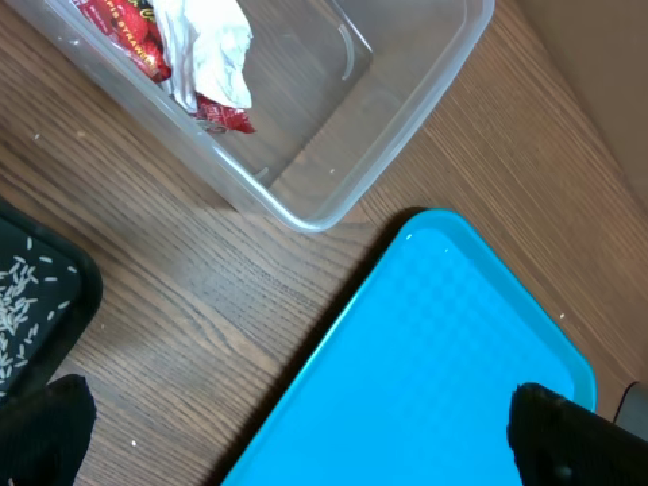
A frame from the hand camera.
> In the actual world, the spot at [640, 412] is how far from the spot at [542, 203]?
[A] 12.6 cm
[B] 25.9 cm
B
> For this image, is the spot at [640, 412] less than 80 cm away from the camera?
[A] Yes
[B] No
A
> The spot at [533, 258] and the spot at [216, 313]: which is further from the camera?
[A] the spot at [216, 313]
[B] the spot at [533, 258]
B
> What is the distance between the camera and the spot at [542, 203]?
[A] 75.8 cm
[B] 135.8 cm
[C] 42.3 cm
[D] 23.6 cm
C
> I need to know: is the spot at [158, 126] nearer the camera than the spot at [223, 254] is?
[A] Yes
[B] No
A
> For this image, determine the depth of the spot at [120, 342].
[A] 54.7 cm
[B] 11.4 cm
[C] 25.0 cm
C
